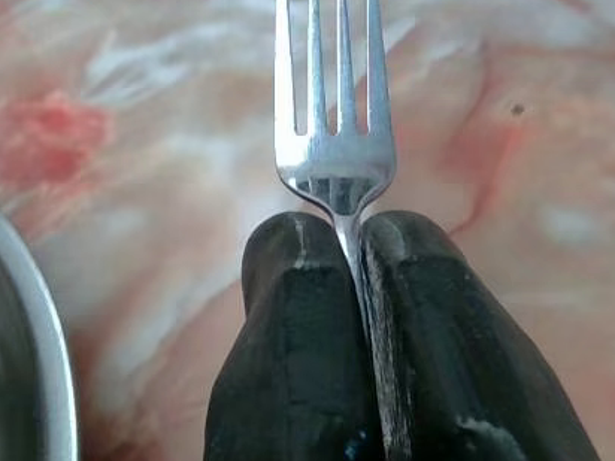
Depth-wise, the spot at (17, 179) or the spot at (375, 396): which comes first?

the spot at (375, 396)

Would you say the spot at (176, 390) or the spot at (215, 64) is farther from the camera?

the spot at (215, 64)

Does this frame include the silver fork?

yep

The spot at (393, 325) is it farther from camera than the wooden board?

no wooden board in this image

